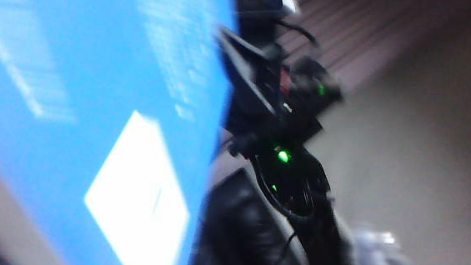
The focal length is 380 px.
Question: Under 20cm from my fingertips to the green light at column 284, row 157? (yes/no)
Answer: no

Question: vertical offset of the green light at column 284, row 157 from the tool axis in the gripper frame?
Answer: down by 17.4cm

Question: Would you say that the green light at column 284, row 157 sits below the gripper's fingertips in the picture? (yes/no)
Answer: no

